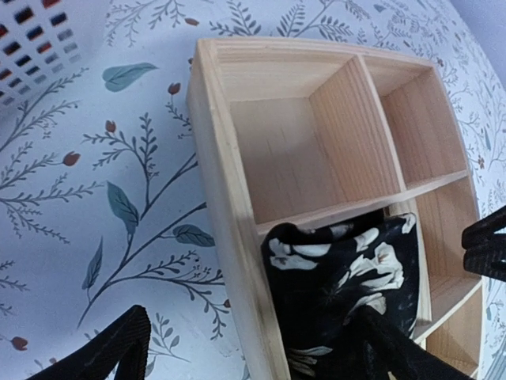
how much further does the gripper need to advance to be level with the wooden box located at (319, 134)
Use cm. 9.9
End effector frame, image vertical: up or down toward the wooden box located at (319, 134)? up
Where does the wooden box located at (319, 134) sit, left or right, with respect to the gripper? right
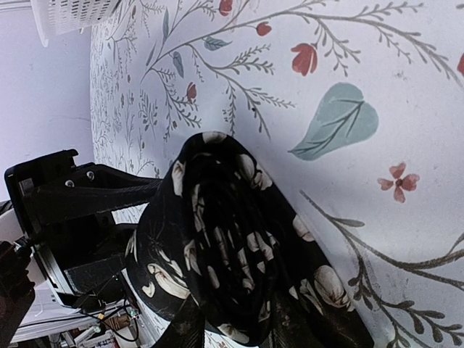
how much further does the gripper need to advance to be level with the white basket located at (59, 17)
Use cm. 20.3
End effector frame, image vertical: up or down toward the cloth located at (220, 239)? up
Where does the white basket located at (59, 17) sit, left or right, with respect to the gripper? left
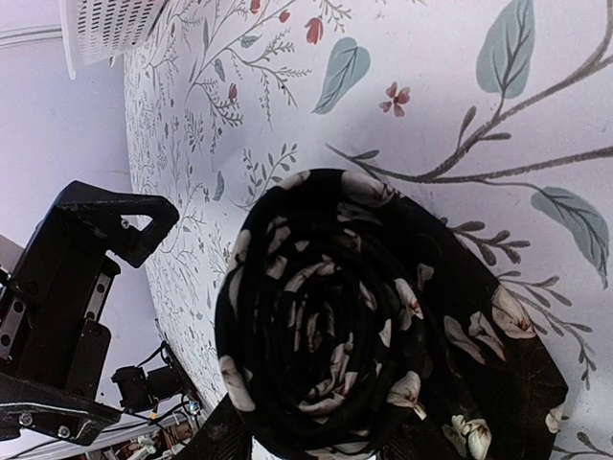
End effector frame, image vertical: up or down toward the cloth located at (362, 326)? up
Where does the cloth located at (362, 326) sit, left or right, with respect to the gripper? right
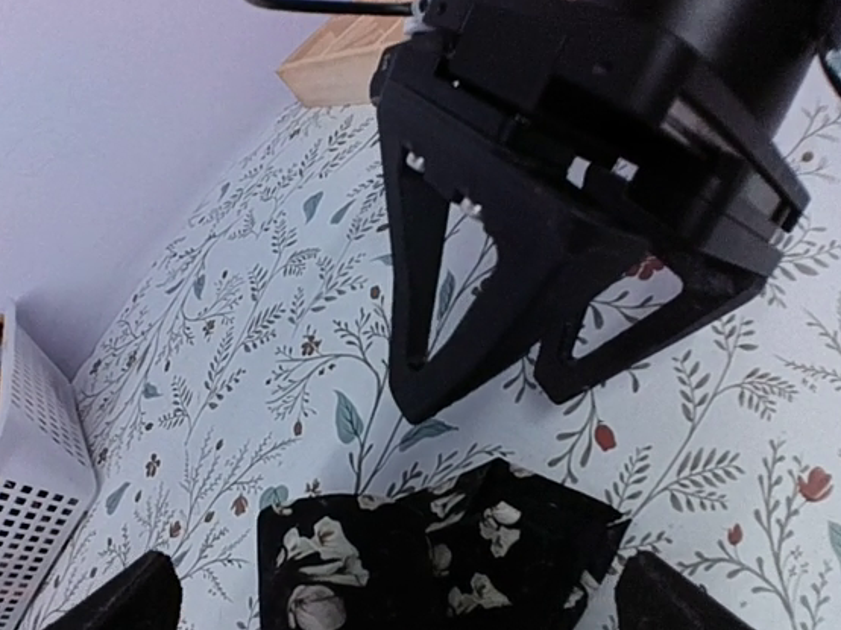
Where does the cloth located at (472, 574) sit, left or right, with respect to the gripper? right
